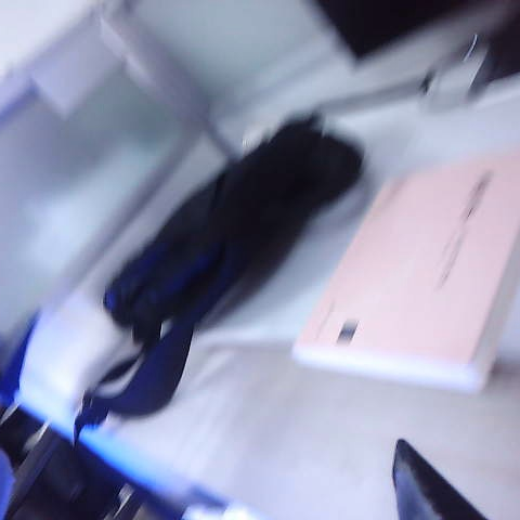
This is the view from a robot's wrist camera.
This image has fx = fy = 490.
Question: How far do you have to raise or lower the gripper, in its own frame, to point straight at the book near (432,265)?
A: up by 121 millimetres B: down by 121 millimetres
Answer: B

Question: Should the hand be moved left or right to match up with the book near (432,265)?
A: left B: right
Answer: B

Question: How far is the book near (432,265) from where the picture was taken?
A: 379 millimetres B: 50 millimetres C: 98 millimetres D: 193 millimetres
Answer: A

